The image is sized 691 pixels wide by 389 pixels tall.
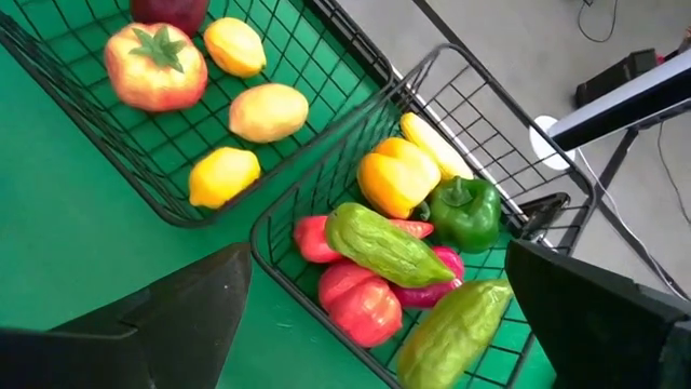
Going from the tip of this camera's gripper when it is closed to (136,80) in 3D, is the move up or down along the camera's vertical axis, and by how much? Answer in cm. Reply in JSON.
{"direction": "up", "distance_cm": 11.6}

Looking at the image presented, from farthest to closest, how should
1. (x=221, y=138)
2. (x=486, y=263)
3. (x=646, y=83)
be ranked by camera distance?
(x=646, y=83) → (x=486, y=263) → (x=221, y=138)

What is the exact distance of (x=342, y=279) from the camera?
29.8 centimetres

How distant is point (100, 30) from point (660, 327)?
0.471 metres

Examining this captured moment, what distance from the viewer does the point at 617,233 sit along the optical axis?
1825 millimetres

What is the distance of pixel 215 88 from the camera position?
0.378 meters

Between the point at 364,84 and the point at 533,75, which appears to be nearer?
the point at 364,84

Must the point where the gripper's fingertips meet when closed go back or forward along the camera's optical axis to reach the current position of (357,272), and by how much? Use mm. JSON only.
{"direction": "forward", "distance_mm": 189}

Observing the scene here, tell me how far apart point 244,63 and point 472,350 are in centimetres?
34.3

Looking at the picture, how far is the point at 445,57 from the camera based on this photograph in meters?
1.737

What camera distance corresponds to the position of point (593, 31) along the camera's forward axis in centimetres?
229.2

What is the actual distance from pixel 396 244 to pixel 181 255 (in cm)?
19.9

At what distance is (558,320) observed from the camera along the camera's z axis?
3.31 inches

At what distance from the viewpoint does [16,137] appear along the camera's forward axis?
12.17 inches

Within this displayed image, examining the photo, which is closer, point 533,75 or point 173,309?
point 173,309

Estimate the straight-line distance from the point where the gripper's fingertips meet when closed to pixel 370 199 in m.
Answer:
0.254

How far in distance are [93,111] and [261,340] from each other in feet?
0.887

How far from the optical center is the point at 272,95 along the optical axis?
33.7 centimetres

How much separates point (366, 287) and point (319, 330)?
0.292ft

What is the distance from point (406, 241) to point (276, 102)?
0.587 feet

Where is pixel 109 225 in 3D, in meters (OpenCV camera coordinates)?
(-0.215, 0.026, 0.312)

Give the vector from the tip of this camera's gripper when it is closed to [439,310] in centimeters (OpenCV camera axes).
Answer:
(6.7, 7.9, 18.9)

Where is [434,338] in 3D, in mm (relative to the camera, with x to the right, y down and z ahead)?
(69, 115, 282)

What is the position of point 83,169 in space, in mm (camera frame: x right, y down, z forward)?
(-243, -25, 319)

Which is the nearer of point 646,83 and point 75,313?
point 75,313

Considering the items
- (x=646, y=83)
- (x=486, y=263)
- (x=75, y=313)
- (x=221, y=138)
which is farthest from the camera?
(x=646, y=83)

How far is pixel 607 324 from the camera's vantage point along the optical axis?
2.77 inches
